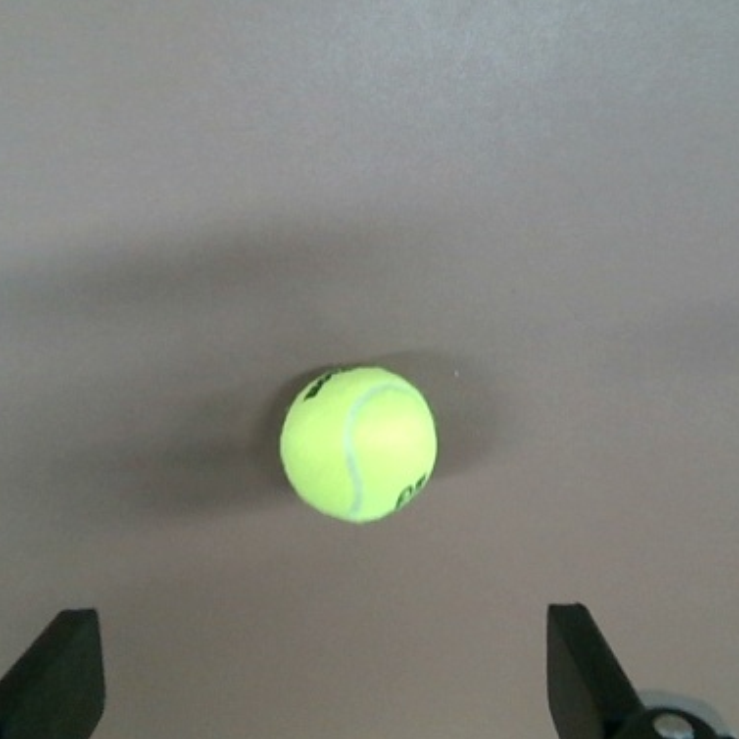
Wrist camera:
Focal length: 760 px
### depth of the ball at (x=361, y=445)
0.325 metres, roughly.

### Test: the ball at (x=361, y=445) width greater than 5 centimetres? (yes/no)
Yes.

